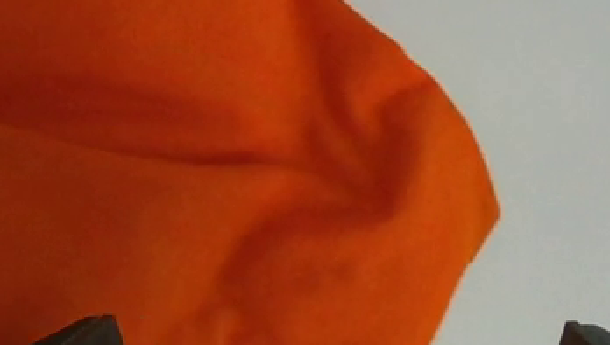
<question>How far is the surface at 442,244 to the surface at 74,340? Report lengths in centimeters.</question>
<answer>Just about 14.2 centimeters.</answer>
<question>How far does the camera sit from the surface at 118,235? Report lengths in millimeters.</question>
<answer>Looks like 198 millimeters.</answer>
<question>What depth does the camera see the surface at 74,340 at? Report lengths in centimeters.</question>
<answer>12.6 centimeters from the camera.</answer>
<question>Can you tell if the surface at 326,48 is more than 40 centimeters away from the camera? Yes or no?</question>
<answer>no</answer>
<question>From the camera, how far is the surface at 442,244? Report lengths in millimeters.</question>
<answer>It's roughly 241 millimeters from the lens.</answer>
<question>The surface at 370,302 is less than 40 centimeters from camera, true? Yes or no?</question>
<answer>yes</answer>
